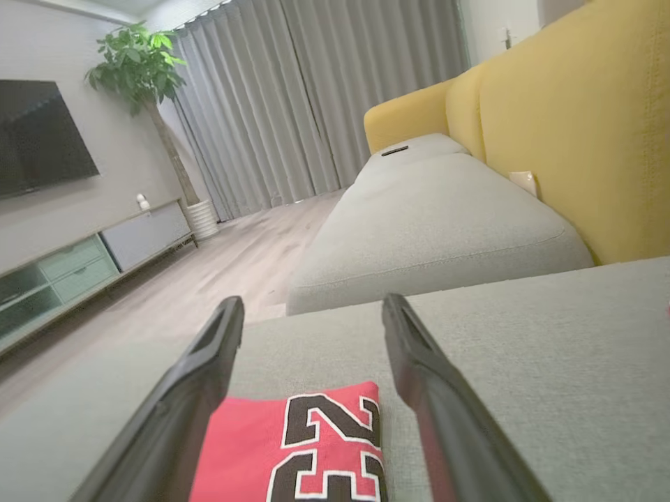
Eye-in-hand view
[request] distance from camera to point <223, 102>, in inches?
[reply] 149.6
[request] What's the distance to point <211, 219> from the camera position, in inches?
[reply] 139.5
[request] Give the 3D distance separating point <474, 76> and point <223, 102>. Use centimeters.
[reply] 300.7
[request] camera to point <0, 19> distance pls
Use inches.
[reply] 84.6
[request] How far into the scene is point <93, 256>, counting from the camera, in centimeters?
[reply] 211.9
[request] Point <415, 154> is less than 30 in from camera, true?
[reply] No
